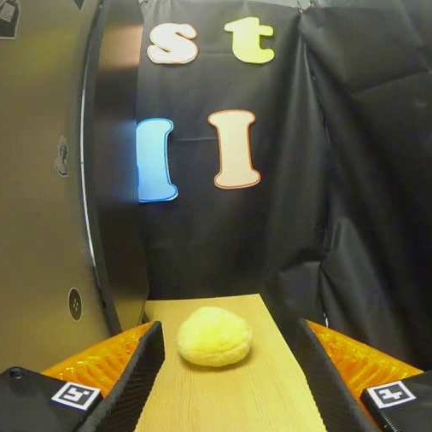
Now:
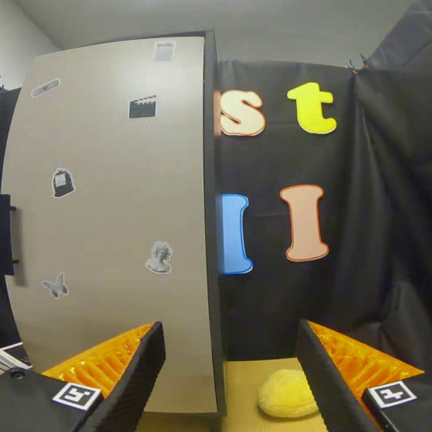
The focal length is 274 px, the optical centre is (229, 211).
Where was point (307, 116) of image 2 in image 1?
[243, 47]
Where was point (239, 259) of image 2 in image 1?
[162, 185]
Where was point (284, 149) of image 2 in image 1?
[216, 77]
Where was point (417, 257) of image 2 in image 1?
[354, 188]
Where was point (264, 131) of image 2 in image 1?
[195, 59]
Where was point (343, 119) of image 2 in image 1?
[283, 52]
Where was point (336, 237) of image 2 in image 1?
[270, 165]
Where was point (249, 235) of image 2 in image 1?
[174, 159]
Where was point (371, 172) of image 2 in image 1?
[309, 103]
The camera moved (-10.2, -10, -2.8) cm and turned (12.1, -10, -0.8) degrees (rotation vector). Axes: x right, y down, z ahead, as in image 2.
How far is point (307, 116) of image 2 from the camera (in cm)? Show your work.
Same point in image 1: (243, 47)
Lens distortion: too large to triangulate
Depth by eye ≈ 115.9 cm
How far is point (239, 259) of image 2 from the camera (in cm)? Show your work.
Same point in image 1: (162, 185)
Lens distortion: too large to triangulate
Depth by eye ≈ 95.0 cm
